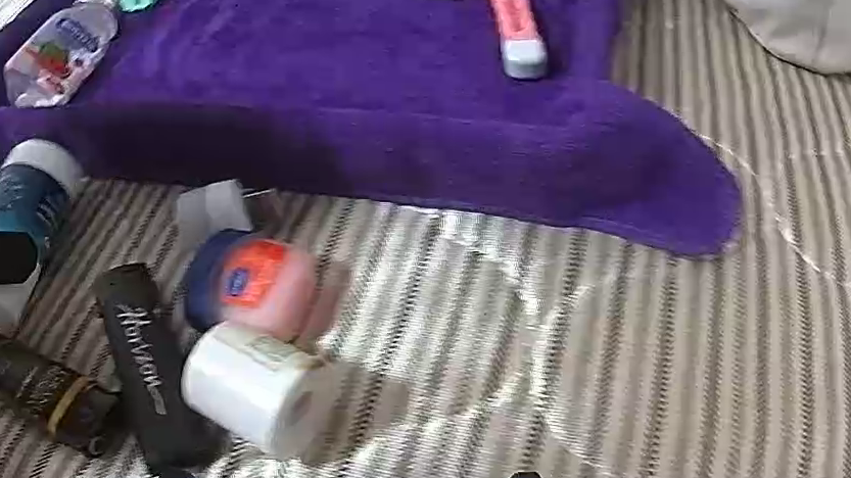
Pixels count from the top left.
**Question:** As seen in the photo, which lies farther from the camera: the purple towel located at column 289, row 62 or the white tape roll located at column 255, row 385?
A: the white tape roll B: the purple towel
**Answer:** B

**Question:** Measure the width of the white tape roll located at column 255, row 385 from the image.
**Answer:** 0.027 m

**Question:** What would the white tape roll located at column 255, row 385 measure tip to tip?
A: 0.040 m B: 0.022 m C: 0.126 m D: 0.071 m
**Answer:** A

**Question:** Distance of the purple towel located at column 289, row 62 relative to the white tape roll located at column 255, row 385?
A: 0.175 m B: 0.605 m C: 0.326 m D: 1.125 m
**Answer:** A

